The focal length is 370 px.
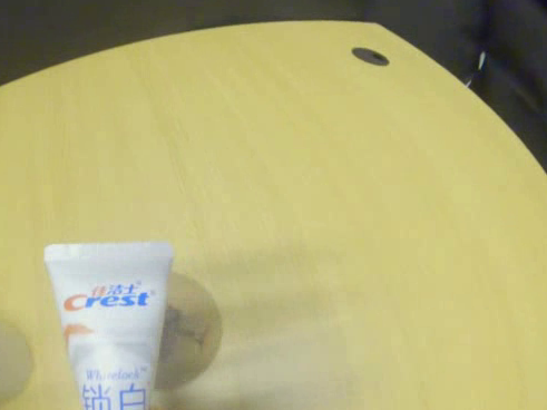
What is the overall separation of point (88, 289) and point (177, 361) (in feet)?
0.479

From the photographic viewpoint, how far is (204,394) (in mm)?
201

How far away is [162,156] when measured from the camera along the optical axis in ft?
1.074

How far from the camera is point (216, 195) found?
0.987 feet

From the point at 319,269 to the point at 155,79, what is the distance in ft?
1.053

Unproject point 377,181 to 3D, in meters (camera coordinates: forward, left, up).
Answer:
(0.335, -0.098, 0.029)

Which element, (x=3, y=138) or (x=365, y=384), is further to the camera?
(x=3, y=138)

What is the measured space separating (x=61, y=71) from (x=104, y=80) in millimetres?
96

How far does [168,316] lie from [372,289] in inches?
5.99

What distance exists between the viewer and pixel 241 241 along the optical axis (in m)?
0.274

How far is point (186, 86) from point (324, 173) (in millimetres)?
203

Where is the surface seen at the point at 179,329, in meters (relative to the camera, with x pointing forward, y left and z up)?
(0.220, 0.059, -0.091)

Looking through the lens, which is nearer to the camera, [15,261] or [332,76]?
[15,261]

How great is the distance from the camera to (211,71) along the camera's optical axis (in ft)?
1.439

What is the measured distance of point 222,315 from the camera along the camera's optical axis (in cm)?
23.5

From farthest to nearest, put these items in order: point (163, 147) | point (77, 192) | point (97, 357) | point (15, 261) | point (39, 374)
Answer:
point (163, 147) → point (77, 192) → point (15, 261) → point (39, 374) → point (97, 357)

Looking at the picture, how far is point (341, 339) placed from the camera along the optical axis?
238mm

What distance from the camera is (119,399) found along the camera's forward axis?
9.1 centimetres

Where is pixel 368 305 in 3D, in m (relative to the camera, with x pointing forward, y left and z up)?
(0.257, -0.073, -0.075)

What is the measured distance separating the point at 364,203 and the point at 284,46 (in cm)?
30.6

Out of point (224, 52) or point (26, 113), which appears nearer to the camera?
point (26, 113)

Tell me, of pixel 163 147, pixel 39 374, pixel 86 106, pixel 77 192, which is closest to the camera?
pixel 39 374

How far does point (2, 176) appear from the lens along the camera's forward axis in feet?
0.990
